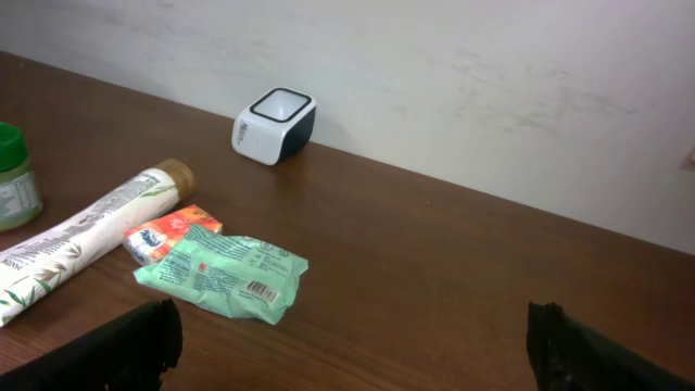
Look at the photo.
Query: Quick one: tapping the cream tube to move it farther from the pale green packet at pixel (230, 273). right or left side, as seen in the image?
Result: right
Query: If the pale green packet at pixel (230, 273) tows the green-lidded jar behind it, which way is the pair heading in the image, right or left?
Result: right
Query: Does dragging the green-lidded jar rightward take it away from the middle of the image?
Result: no
